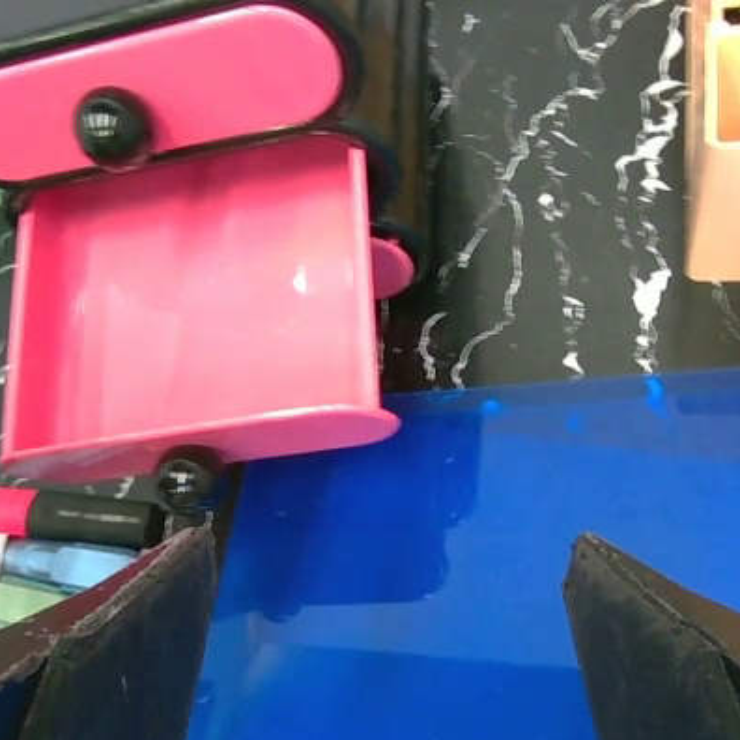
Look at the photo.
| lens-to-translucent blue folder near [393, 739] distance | 0.286 meters. |
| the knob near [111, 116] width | 0.027 meters. |
